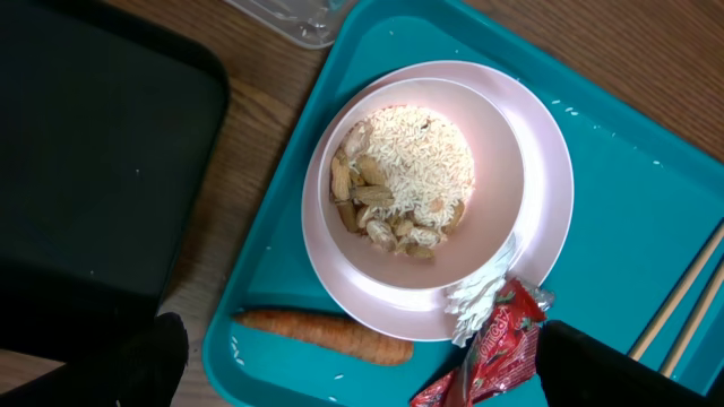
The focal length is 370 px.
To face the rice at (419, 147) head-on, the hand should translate 0.036 meters to the right and 0.002 meters up.
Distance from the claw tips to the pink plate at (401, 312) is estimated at 0.174 meters.
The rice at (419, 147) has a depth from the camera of 0.233 meters.
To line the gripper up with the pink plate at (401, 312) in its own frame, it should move 0.027 meters to the right and 0.112 meters down.
